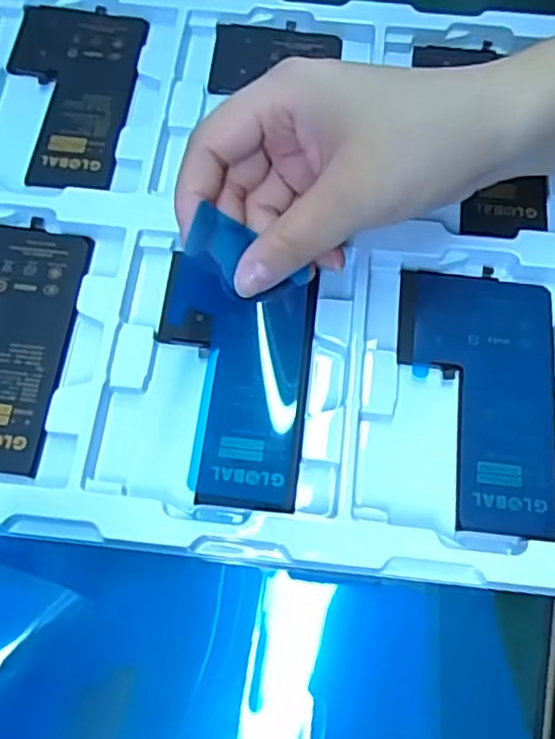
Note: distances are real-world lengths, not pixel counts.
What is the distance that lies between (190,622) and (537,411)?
0.519 ft

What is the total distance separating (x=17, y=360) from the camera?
0.921 ft

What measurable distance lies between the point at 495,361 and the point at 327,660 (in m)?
0.135

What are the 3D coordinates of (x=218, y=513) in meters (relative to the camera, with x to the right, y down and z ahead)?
(-0.023, 0.056, 0.263)

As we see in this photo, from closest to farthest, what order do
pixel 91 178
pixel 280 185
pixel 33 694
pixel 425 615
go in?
pixel 33 694
pixel 425 615
pixel 280 185
pixel 91 178

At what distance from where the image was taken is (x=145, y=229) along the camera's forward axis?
29.6 cm

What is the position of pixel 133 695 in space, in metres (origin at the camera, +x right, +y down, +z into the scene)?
(-0.048, 0.109, 0.229)

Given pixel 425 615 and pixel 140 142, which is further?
pixel 140 142

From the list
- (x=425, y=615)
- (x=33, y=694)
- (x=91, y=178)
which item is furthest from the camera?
(x=91, y=178)

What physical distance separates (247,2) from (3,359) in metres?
0.220

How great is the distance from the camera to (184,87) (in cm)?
33.1

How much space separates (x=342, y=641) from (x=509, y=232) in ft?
0.623

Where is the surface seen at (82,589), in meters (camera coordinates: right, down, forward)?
(-0.070, 0.079, 0.246)

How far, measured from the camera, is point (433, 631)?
24.4cm

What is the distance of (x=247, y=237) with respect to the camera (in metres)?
0.272

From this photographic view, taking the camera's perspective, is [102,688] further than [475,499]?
No

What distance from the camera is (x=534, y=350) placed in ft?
0.915

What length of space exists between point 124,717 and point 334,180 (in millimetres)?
194

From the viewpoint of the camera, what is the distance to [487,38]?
33.9 cm

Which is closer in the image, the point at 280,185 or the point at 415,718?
the point at 415,718

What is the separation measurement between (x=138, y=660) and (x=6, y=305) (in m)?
0.155

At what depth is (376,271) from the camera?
29.4cm

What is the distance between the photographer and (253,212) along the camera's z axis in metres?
0.278
